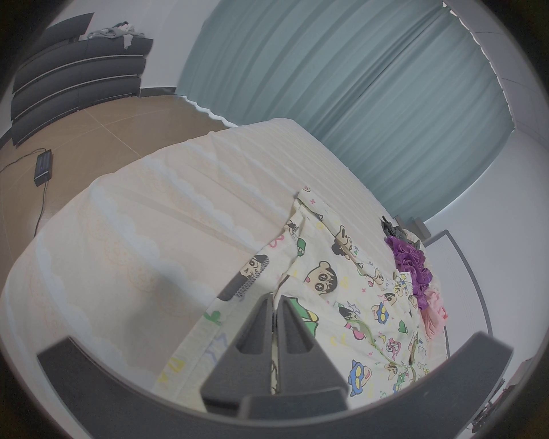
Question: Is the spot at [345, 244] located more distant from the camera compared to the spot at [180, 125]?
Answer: no

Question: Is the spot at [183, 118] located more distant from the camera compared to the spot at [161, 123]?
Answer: yes

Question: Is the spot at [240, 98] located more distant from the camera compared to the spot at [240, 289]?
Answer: yes

